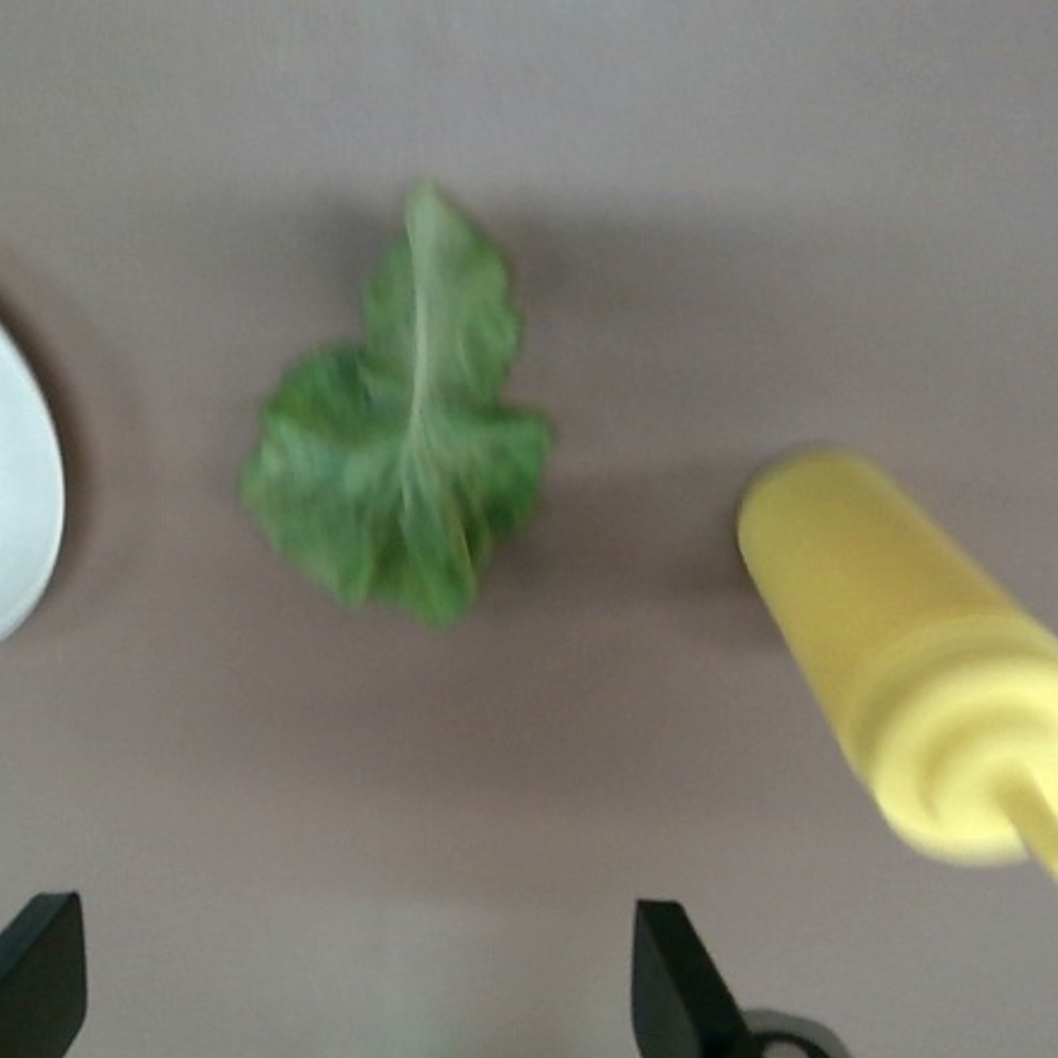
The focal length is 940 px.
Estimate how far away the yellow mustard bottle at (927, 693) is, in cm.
25.2
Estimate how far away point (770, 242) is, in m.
0.34
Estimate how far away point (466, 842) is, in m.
0.47
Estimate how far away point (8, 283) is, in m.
0.37
